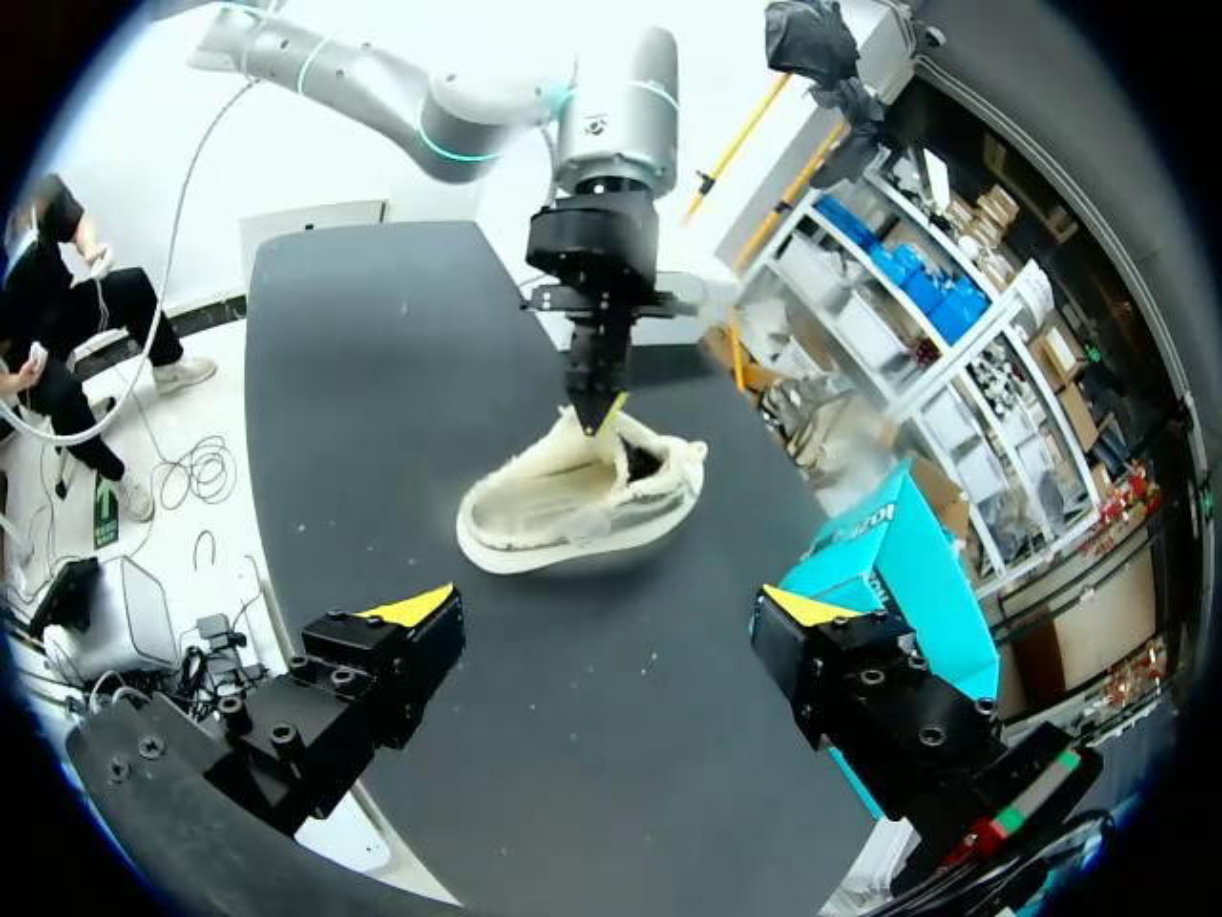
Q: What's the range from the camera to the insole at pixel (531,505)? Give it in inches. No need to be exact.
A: That's 13 inches.
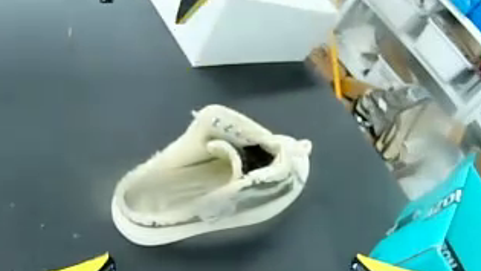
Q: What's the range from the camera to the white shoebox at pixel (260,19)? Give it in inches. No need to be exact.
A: That's 19 inches.
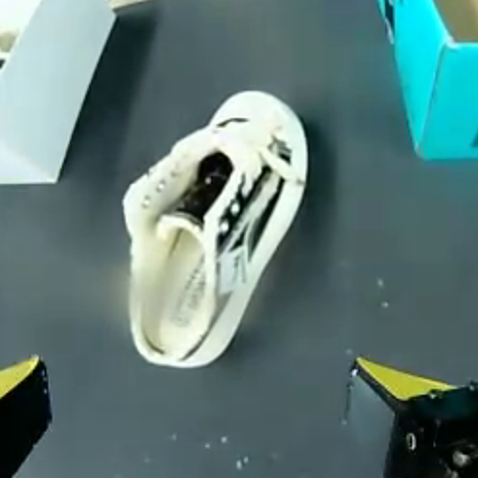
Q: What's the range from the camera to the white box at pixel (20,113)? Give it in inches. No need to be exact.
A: That's 16 inches.
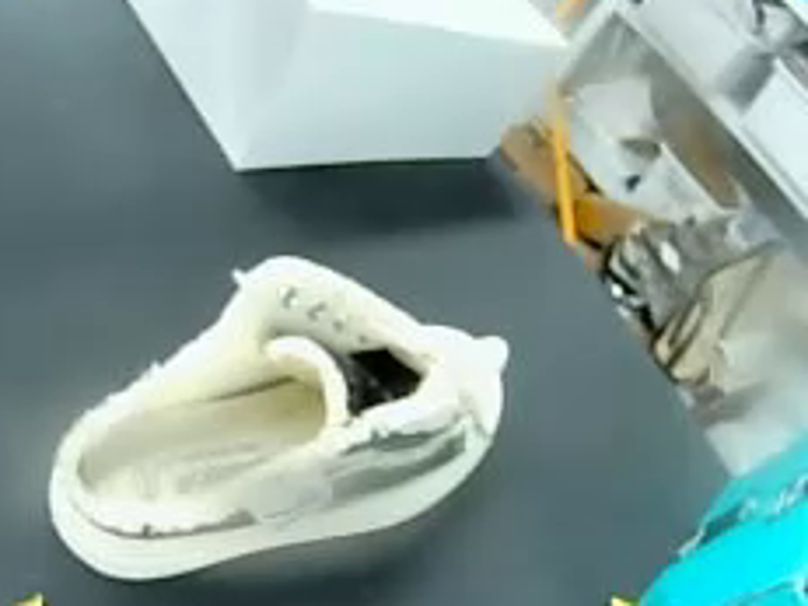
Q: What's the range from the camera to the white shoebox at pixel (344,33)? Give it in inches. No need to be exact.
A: That's 17 inches.
